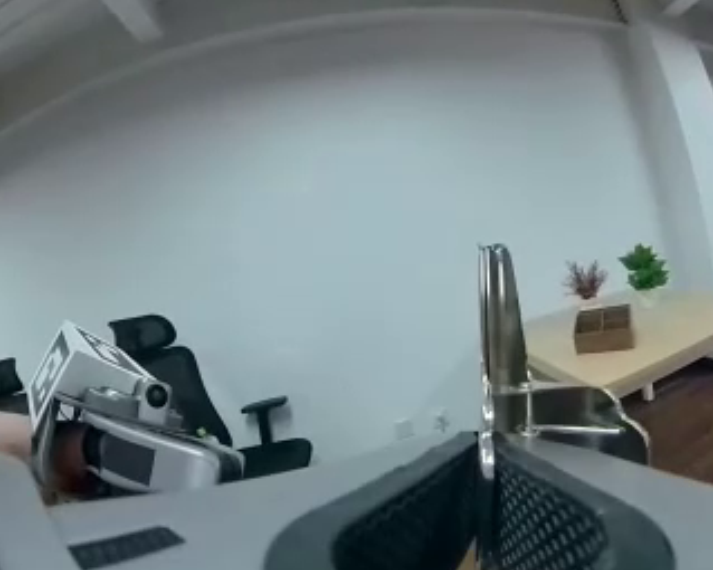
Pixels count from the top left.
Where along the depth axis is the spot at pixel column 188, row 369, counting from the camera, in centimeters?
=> 169.4 centimeters
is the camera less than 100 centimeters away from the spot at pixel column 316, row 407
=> No
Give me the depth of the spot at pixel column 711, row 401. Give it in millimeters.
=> 1130 millimeters
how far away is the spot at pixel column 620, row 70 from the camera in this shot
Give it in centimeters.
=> 152.9 centimeters
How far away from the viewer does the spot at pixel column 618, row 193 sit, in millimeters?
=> 1551 millimeters
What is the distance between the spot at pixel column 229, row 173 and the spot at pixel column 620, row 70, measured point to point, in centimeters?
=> 251.0 centimeters
